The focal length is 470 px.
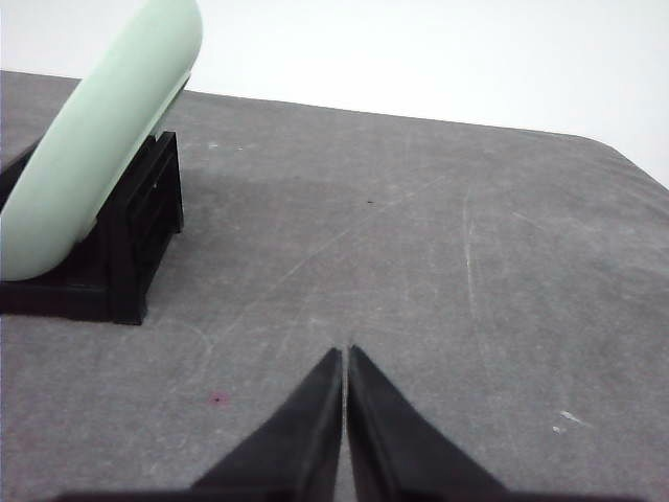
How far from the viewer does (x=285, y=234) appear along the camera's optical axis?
0.391 m

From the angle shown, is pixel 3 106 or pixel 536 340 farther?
pixel 3 106

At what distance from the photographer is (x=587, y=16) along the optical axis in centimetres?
63.3

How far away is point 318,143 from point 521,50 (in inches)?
12.77

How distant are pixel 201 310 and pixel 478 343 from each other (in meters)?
0.181

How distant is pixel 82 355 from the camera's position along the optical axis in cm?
26.2

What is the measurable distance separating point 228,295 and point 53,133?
0.154 m

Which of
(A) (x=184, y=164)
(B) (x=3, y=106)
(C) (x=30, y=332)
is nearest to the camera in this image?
(C) (x=30, y=332)

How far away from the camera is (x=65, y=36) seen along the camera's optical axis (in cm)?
62.7

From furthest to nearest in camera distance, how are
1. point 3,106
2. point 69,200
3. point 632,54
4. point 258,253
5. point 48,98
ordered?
point 632,54, point 48,98, point 3,106, point 258,253, point 69,200

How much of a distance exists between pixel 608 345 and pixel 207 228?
30.8 cm

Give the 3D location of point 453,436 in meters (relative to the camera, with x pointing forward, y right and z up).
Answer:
(0.247, 0.057, -0.097)

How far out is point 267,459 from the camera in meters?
0.073

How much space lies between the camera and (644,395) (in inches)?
11.34

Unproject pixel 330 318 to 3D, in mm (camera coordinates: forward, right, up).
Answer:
(312, -8, -46)

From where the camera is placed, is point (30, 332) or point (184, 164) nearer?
point (30, 332)

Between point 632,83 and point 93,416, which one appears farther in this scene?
point 632,83

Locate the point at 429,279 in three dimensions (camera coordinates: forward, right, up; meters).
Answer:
(0.363, 0.066, -0.023)

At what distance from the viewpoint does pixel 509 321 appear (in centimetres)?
33.2

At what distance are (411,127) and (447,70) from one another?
3.71 inches

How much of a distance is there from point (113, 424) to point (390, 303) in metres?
0.183

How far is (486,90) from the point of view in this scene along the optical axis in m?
0.685

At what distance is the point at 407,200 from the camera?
47.2cm
